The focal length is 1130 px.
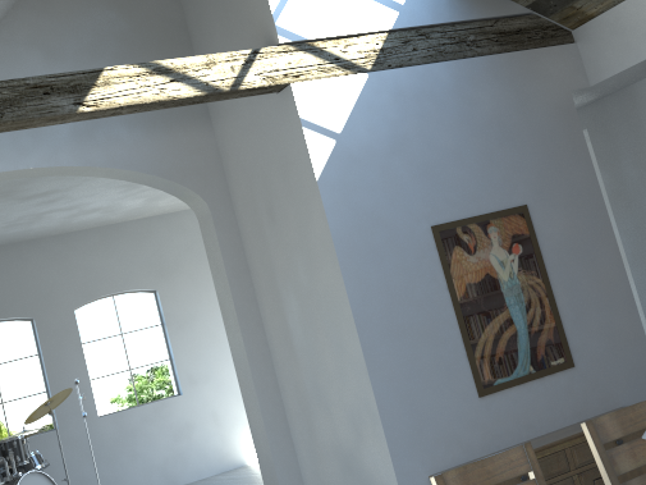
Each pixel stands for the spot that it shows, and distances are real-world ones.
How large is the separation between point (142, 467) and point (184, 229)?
2.65m

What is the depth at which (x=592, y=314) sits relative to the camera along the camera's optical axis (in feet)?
23.7

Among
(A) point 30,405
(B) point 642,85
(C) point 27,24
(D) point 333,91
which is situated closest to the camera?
(D) point 333,91

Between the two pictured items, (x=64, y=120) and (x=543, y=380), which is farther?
(x=543, y=380)

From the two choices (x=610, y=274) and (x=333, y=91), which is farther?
(x=610, y=274)

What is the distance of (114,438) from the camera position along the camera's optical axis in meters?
12.3

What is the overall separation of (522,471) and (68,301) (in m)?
8.62

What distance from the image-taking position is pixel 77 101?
6.07 meters

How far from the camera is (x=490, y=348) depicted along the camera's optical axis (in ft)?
22.5

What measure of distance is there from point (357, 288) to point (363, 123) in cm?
100

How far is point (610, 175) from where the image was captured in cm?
840

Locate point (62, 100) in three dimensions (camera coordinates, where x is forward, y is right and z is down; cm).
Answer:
(603, -139, -76)

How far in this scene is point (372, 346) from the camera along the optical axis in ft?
21.4

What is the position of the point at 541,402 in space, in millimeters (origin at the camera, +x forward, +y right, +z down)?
(6942, 1325, 963)

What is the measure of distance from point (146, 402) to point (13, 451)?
110 inches

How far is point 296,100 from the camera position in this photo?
261 inches

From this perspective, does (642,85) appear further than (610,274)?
Yes

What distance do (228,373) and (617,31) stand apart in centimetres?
701

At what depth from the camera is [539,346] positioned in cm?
701

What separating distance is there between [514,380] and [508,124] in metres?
1.63

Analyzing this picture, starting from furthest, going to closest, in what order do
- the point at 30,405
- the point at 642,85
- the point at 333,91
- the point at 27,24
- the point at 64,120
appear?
the point at 30,405
the point at 642,85
the point at 27,24
the point at 333,91
the point at 64,120

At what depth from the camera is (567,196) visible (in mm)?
7340

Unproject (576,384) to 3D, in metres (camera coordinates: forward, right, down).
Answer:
(7.08, 1.57, 0.87)
